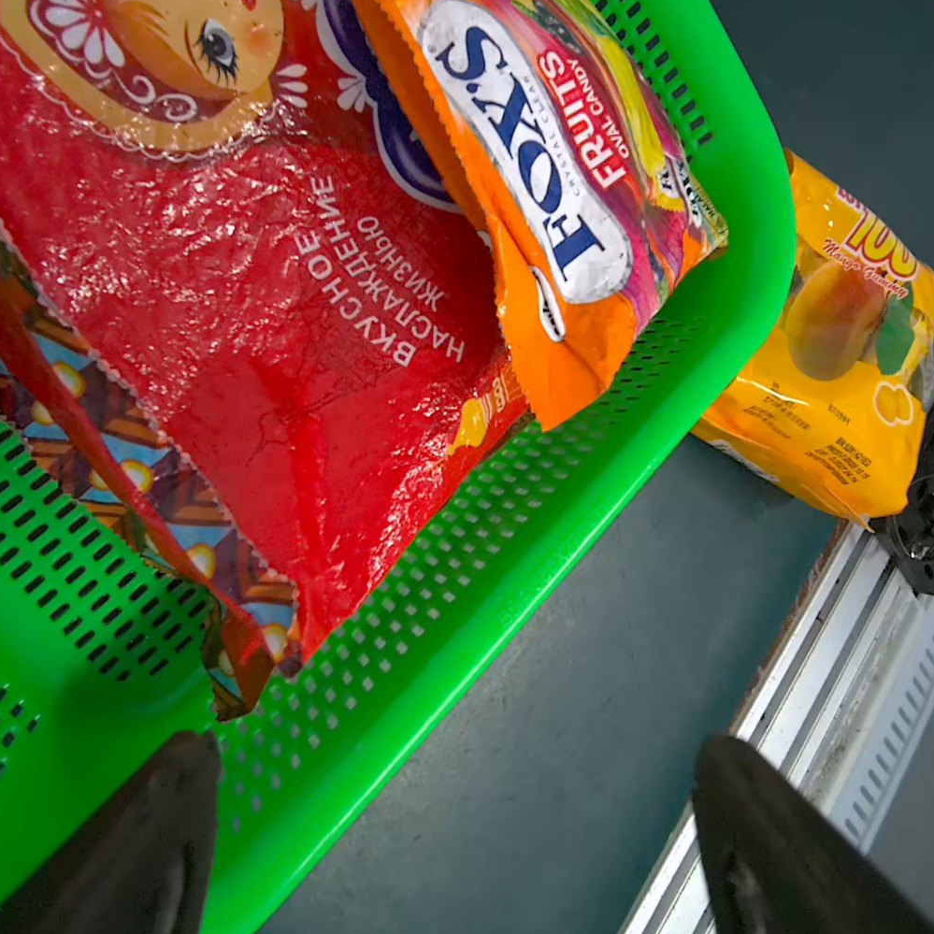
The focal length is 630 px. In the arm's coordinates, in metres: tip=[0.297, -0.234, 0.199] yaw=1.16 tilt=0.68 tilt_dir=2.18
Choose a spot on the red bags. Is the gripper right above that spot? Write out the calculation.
Red bags: at (191, 282)
Where the gripper would land: (284, 589)
Gap right in the image ≈ -0.040 m
Gap up in the image ≈ 0.093 m
Image right, in the arm's axes = (cos(yaw), sin(yaw)) = (cos(1.16), sin(1.16)) = (0.399, 0.917)
Image up, in the arm's axes = (-sin(yaw), cos(yaw)) = (-0.917, 0.399)
Move = gap right · image right + gap up · image up = -0.040 · (0.399, 0.917) + 0.093 · (-0.917, 0.399) = (-0.101, 0.000) m
New position = tip + move = (0.297, -0.234) + (-0.101, 0.000) = (0.196, -0.234) m
Length of the move = √((-0.101)² + 0.000²) = 0.101 m
Lined up (within 0.02 m)? 0.101 ≥ 0.02, so no
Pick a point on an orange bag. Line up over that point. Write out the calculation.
Orange bag: at (542, 196)
Where the gripper would land: (284, 589)
Gap right in the image ≈ 0.058 m
Gap up in the image ≈ 0.124 m
Image right, in the arm's axes = (cos(yaw), sin(yaw)) = (cos(1.16), sin(1.16)) = (0.399, 0.917)
Image up, in the arm's axes = (-sin(yaw), cos(yaw)) = (-0.917, 0.399)
Move = gap right · image right + gap up · image up = 0.058 · (0.399, 0.917) + 0.124 · (-0.917, 0.399) = (-0.091, 0.103) m
New position = tip + move = (0.297, -0.234) + (-0.091, 0.103) = (0.206, -0.131) m
Length of the move = √((-0.091)² + 0.103²) = 0.137 m
Lined up already (within 0.02 m)? 0.137 ≥ 0.02, so no
